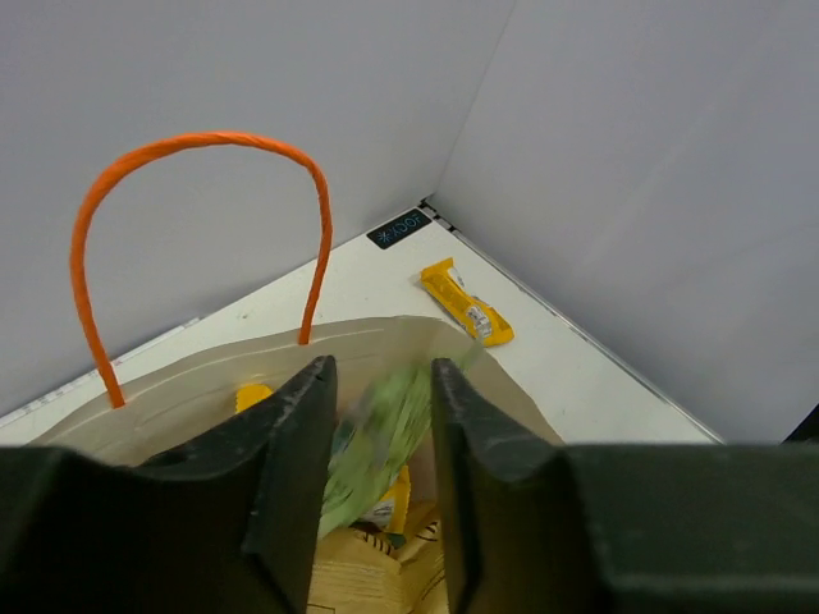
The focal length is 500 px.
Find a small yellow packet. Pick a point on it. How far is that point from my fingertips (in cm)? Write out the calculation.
Where the fingertips would meet: pixel (381, 368), depth ≈ 14.9 cm
Small yellow packet: pixel (484, 325), depth ≈ 58.6 cm
Ahead = object depth − fingertip depth = 58.6 − 14.9 = 43.7 cm
Right of the fingertips ≈ 10.4 cm
Down from the fingertips ≈ -0.1 cm
Total distance = √(ahead² + right² + down²) = √(43.7² + 10.4² + (-0.1)²) = 44.9 cm
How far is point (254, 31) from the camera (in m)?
0.346
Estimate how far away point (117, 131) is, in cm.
32.1
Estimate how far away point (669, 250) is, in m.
0.586
